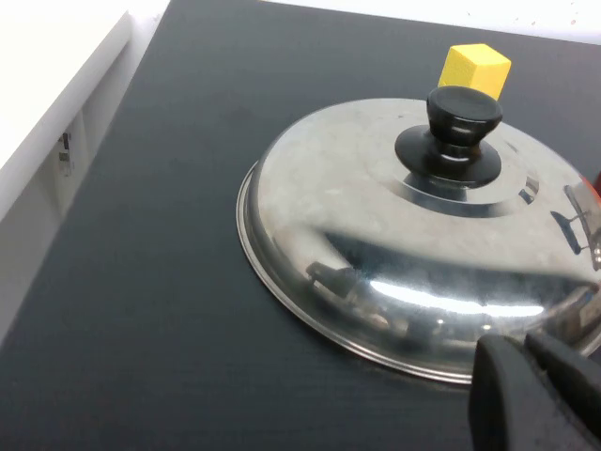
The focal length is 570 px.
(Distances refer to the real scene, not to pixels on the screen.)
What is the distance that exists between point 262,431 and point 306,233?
0.096 m

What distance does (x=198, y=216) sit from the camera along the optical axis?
33.3 centimetres

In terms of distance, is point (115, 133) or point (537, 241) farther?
point (115, 133)

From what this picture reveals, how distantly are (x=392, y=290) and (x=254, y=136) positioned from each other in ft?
0.645

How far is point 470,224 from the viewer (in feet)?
0.901

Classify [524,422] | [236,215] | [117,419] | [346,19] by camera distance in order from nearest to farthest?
[524,422] < [117,419] < [236,215] < [346,19]

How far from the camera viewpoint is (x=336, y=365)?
264 mm

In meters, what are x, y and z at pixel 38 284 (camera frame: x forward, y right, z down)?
(0.278, -0.126, 0.025)

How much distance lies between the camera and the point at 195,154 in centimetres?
38.4

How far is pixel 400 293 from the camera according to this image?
0.837ft

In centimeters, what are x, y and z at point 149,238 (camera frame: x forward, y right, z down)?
(31.4, -8.1, 0.3)

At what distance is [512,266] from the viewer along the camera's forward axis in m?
0.260

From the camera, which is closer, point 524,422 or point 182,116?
point 524,422

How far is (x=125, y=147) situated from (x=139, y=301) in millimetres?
141

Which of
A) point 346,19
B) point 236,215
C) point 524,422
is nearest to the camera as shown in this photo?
point 524,422

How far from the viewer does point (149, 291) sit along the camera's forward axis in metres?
0.283

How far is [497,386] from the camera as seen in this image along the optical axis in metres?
0.094

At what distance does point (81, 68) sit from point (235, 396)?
1.376 ft

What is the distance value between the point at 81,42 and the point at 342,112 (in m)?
0.344

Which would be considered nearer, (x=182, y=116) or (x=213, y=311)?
(x=213, y=311)

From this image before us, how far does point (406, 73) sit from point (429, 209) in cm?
29.3

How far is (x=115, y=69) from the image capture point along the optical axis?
2.241 ft

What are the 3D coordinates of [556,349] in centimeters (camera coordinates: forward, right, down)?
(10.2, 4.6, 2.1)
